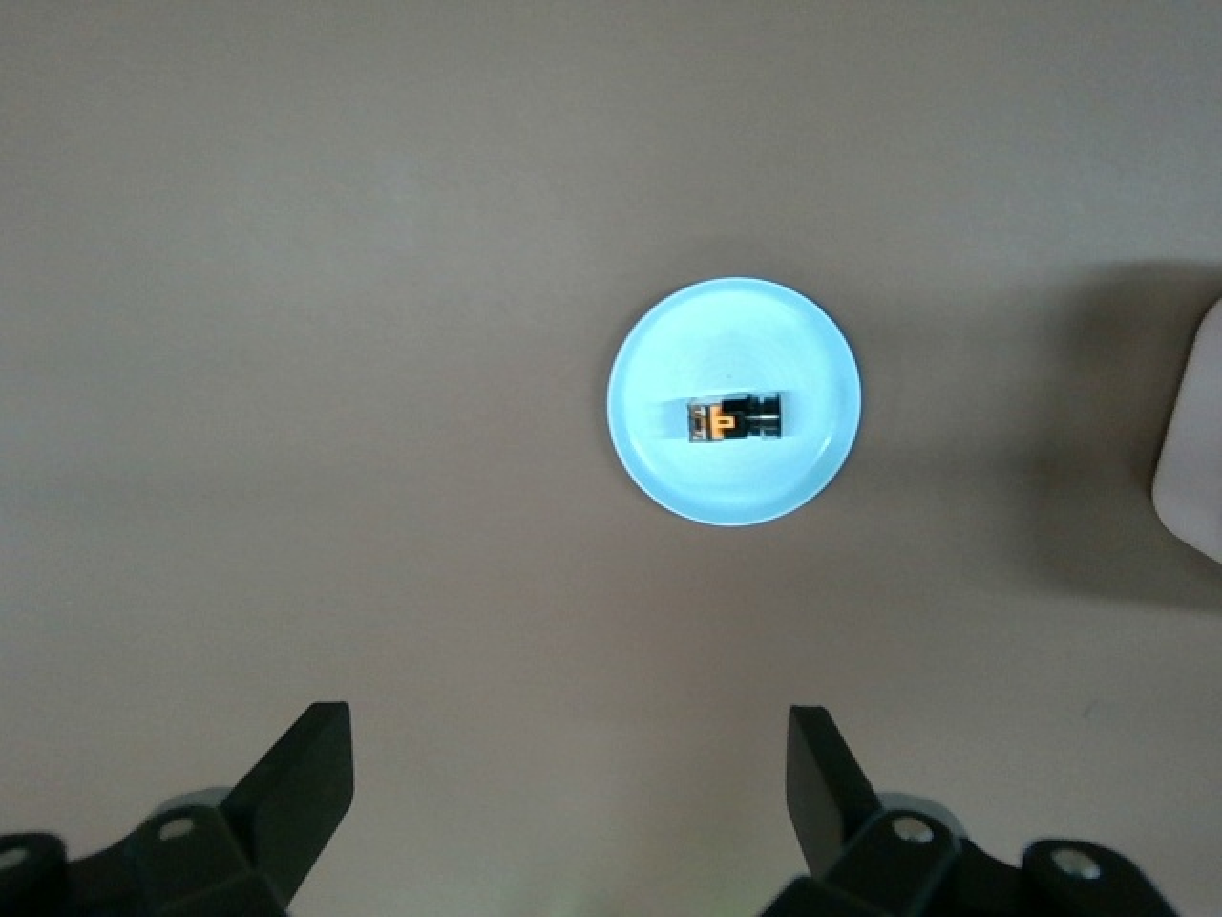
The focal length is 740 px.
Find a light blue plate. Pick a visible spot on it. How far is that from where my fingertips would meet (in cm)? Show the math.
Where the fingertips would meet: at (570, 746), depth ≈ 16.4 cm
Light blue plate: at (728, 335), depth ≈ 55.0 cm
Forward = object depth - fingertip depth = 55.0 - 16.4 = 38.6 cm
Right of the fingertips ≈ 9.3 cm
Down from the fingertips ≈ -16.0 cm
Distance = √(forward² + right² + down²) = √(38.6² + 9.3² + (-16.0)²) = 42.8 cm
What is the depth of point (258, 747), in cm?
67.7
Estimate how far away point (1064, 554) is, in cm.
57.6
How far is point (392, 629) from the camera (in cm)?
63.7
